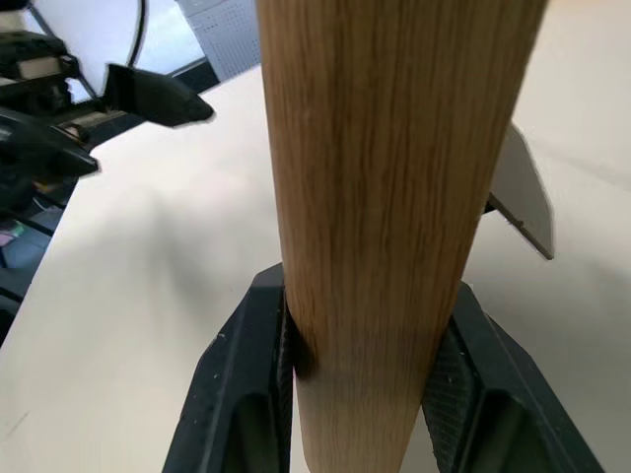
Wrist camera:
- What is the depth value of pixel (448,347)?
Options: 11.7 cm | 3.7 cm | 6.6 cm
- 6.6 cm
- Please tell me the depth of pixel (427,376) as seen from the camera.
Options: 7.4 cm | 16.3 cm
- 7.4 cm
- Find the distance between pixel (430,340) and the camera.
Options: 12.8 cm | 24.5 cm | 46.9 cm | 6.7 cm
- 6.7 cm
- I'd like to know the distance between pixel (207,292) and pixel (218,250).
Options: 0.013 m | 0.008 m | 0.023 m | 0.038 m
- 0.038 m
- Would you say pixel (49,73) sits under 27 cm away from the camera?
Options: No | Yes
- Yes
